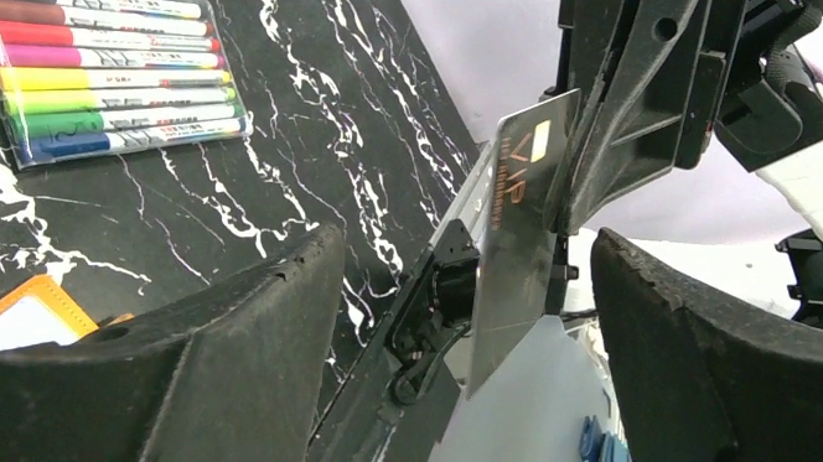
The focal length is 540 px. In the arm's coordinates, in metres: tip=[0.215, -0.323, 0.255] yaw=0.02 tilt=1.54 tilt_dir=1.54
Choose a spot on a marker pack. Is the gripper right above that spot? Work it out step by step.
Marker pack: pixel (93, 62)
Going straight down, the gripper lands at: (464, 233)
Error right in the picture ≈ -0.044 m
Error up in the picture ≈ 0.151 m
Picture right, in the arm's axes = (cos(yaw), sin(yaw)) = (cos(0.02), sin(0.02)) = (1.000, 0.020)
Picture up, in the arm's axes = (-sin(yaw), cos(yaw)) = (-0.020, 1.000)
Move = error right × picture right + error up × picture up = -0.044 × (1.000, 0.020) + 0.151 × (-0.020, 1.000) = (-0.047, 0.150) m
Goal = tip + move = (0.215, -0.323) + (-0.047, 0.150) = (0.168, -0.173) m
Distance to move = √((-0.047)² + 0.150²) = 0.157 m
Lined up (within 0.02 m)? 0.157 ≥ 0.02, so no
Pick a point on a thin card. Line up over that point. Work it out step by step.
Thin card: pixel (534, 130)
Going straight down, the gripper lands at: (464, 233)
Error right in the picture ≈ -0.009 m, ignoring height (the point only appears right of the landing spot because of the viewpoint)
Error up in the picture ≈ 0.019 m
Picture right, in the arm's axes = (cos(yaw), sin(yaw)) = (cos(0.02), sin(0.02)) = (1.000, 0.020)
Picture up, in the arm's axes = (-sin(yaw), cos(yaw)) = (-0.020, 1.000)
Move = error right × picture right + error up × picture up = -0.009 × (1.000, 0.020) + 0.019 × (-0.020, 1.000) = (-0.009, 0.019) m
Goal = tip + move = (0.215, -0.323) + (-0.009, 0.019) = (0.206, -0.304) m
Distance to move = √((-0.009)² + 0.019²) = 0.021 m
Lined up already (within 0.02 m)? 0.021 ≥ 0.02, so no
